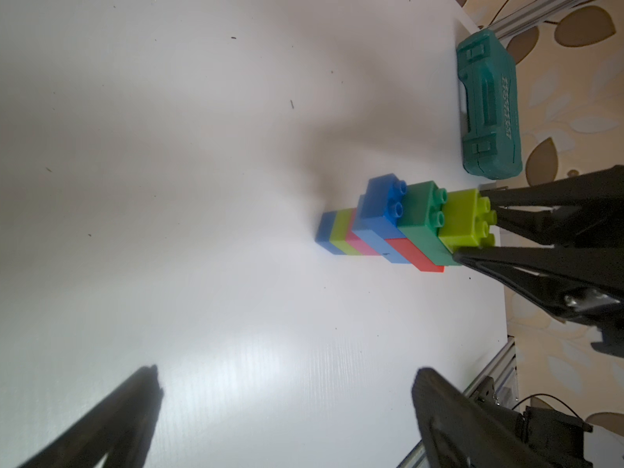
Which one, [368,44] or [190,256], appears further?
[368,44]

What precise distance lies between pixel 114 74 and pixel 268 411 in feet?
0.841

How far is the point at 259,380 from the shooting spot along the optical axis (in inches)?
8.36

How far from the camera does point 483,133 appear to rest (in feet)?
1.664

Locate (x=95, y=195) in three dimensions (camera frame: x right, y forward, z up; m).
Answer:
(-0.128, 0.142, 0.021)

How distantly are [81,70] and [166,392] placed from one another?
194 mm

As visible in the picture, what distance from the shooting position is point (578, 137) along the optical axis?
0.625 metres

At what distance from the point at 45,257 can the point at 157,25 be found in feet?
0.514

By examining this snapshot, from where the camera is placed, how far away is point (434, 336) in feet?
1.388

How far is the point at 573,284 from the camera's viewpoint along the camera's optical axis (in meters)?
0.168

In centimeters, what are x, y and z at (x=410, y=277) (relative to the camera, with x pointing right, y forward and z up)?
(13.5, 38.1, -5.6)

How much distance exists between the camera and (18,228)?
11.9 cm

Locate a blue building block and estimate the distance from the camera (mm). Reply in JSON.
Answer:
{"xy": [379, 230], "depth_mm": 210}

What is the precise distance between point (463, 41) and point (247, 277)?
0.593 metres

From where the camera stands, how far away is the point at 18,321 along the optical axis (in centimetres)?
11.8

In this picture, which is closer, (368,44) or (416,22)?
(368,44)

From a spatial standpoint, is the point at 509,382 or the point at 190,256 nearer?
the point at 190,256

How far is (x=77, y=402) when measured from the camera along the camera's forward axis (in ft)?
0.437
